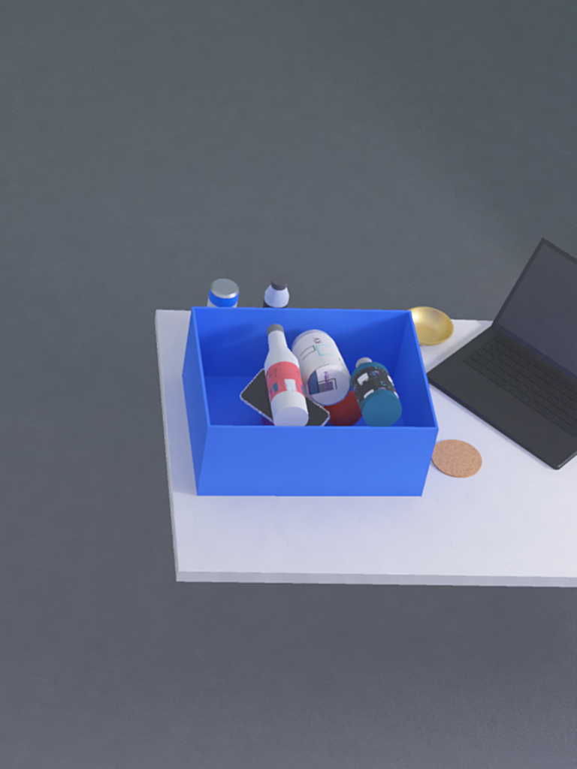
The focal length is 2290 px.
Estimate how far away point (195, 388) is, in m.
3.995
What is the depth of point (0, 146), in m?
5.747
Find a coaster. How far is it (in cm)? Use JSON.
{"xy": [456, 458], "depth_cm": 411.0}
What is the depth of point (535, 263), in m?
4.331
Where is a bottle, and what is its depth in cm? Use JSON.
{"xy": [284, 381], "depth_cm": 394.2}
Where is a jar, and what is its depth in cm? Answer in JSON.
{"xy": [321, 368], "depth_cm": 398.8}
